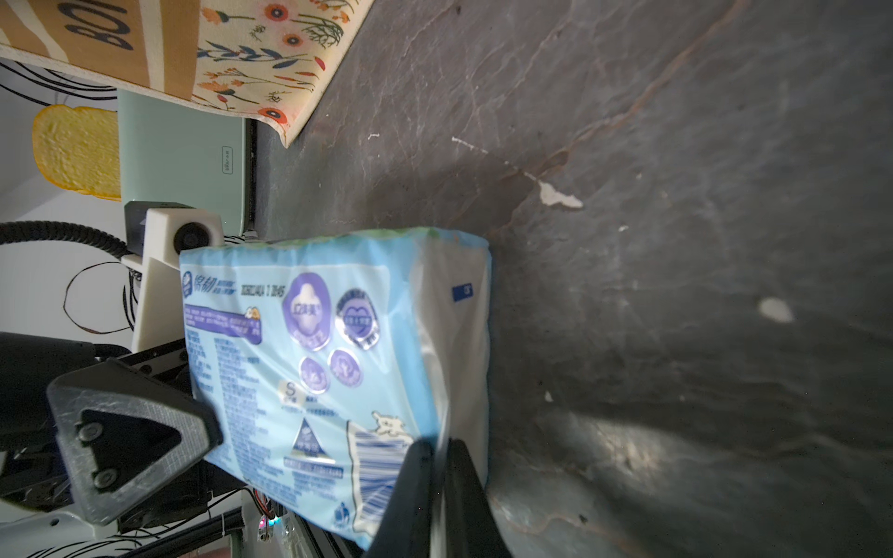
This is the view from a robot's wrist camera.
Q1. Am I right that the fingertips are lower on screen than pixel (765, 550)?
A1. no

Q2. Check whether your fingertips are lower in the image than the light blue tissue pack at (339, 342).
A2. yes

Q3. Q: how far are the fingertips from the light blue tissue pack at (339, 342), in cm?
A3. 4.5

